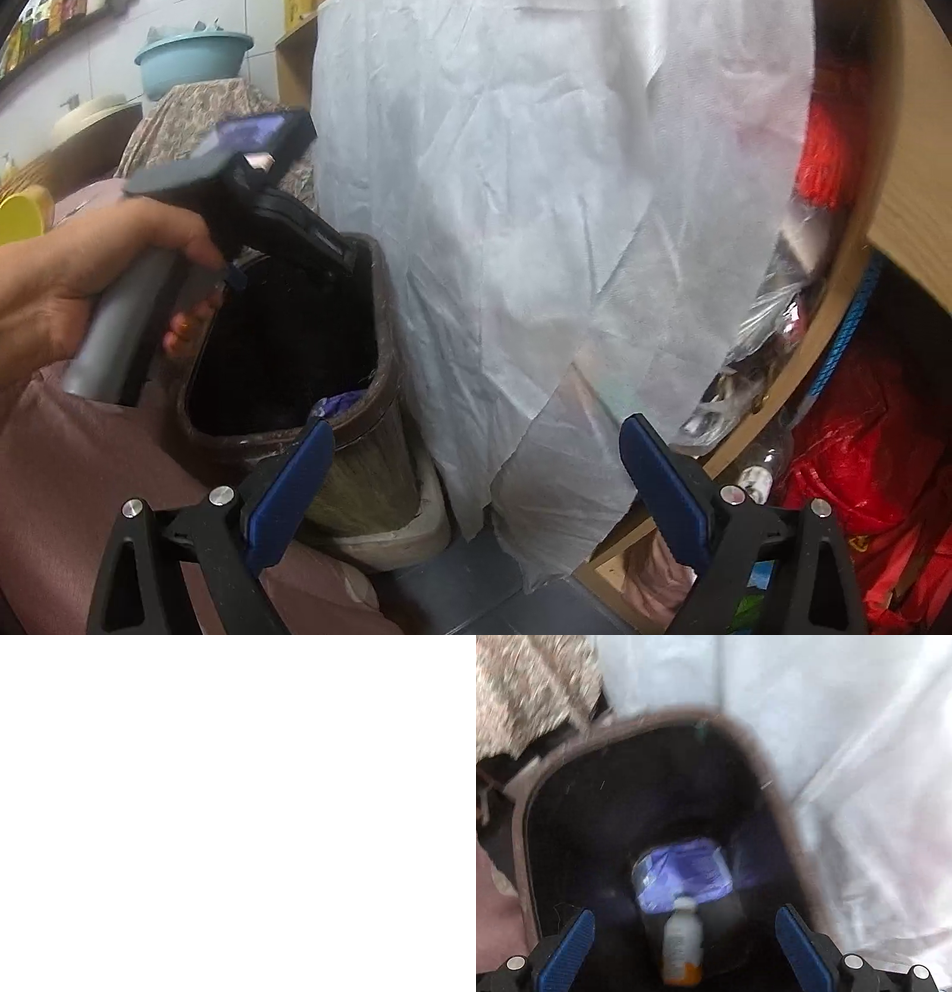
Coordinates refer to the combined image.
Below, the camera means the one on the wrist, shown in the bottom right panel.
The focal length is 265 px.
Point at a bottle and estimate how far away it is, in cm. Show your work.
Location: (682, 947)
Opposite edges: (662, 940), (702, 942)
Size in the image = √((702 − 662)² + (942 − 940)²) = 40 px
Physical size ≈ 5.7 cm
Depth = focal length × physical size / size in the image = 265 × 5.7 / 40 = 37.8 cm
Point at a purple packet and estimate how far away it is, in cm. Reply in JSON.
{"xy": [684, 874], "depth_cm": 42.8}
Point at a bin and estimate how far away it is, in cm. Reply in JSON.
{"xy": [787, 824], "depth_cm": 16.9}
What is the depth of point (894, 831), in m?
0.126
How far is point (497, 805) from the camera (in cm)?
71.4
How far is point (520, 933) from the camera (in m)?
0.167
